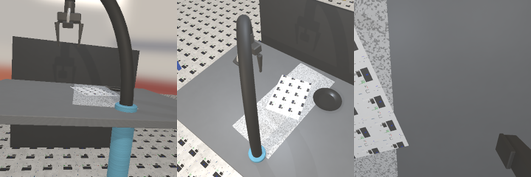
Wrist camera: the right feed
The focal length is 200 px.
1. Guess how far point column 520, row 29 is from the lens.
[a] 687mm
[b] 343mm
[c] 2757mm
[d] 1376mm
[b]
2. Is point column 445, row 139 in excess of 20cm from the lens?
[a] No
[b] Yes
[b]
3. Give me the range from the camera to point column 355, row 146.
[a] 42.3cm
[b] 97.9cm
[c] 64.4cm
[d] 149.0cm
[a]
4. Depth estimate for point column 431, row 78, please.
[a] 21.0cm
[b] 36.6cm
[b]
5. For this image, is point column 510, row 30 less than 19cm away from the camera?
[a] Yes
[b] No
[b]
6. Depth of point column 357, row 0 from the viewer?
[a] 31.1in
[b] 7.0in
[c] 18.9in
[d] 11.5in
[d]
